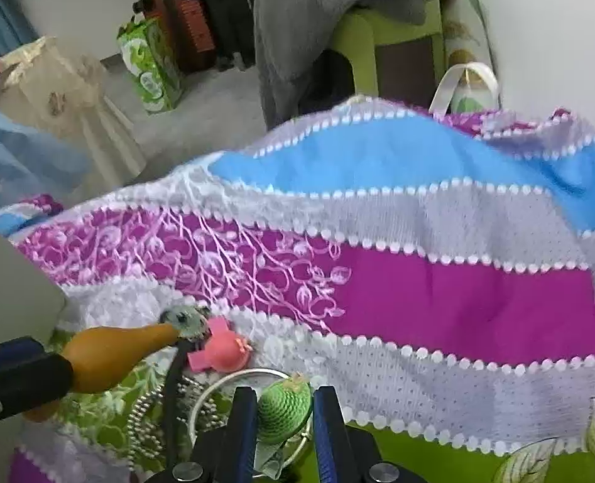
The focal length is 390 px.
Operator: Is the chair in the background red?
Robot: No, it's green.
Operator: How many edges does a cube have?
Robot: Twelve edges
Operator: how far away is the spot at (551,478) from the spot at (493,321)
Measure in inches. A rough figure will do. Reply in plain English.
Robot: About 4 inches, straight-line.
Operator: Based on this photo, what's the distance between the green crochet charm near (286,404) and the spot at (146,69), in inches? A rough figure will do. Reply in plain English.
Robot: About 56 inches.
Operator: Which one is deeper in the image, the spot at (320,130) or the green crochet charm near (286,404)? Reply in plain English.
Robot: I'd go with the spot at (320,130).
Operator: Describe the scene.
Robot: A striped, patterned cloth in purple, blue, grey and green fills most of the view, with a few small items lying on it near the gripper, including a woven-looking green object and a pink one. In the background there is a green plastic chair with grey fabric over it, a green and white bag on the floor, and a pale wall.
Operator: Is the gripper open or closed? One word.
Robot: Open
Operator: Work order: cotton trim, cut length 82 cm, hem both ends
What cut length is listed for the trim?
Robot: The listed cut length is 82 cm.
